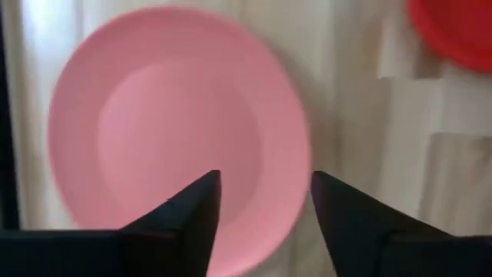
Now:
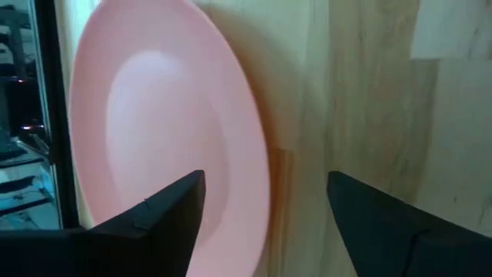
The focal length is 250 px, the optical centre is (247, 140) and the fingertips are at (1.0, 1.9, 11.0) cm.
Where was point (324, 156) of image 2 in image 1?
[334, 140]
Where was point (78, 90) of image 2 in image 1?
[62, 96]
